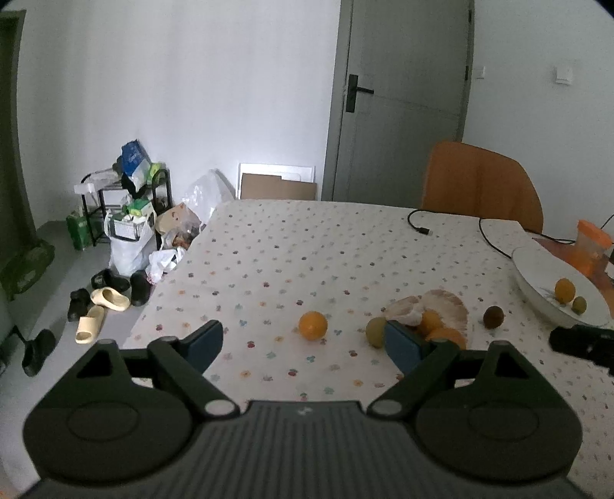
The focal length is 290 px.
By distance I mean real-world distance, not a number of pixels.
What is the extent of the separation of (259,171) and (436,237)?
137.4cm

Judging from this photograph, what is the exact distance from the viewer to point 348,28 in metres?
1.220

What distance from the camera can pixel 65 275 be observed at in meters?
1.310

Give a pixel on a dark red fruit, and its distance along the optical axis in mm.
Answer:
[493, 317], 259 mm

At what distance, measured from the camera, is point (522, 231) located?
53.7 centimetres

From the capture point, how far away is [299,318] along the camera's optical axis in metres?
0.268

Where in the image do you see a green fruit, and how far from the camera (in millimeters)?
(375, 332), 235 millimeters

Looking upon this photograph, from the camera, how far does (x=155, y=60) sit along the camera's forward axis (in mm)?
1255

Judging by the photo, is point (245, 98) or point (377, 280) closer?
point (377, 280)

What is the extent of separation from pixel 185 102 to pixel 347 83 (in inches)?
37.79

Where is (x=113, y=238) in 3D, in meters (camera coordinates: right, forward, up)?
(-1.086, 1.347, 0.105)

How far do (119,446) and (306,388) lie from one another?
17.8cm

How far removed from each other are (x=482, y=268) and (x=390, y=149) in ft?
4.640

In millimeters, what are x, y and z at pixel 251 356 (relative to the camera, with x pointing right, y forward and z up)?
(-45, 223, -82)

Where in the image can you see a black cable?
[423, 230]

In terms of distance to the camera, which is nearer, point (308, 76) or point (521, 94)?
point (521, 94)

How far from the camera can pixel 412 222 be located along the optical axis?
50.3 cm

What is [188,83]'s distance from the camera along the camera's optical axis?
53.60 inches

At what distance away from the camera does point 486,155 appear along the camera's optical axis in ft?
2.384

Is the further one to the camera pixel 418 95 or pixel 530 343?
pixel 418 95

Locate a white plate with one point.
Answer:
(537, 276)

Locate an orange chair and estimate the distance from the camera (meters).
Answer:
[480,180], 0.734 meters
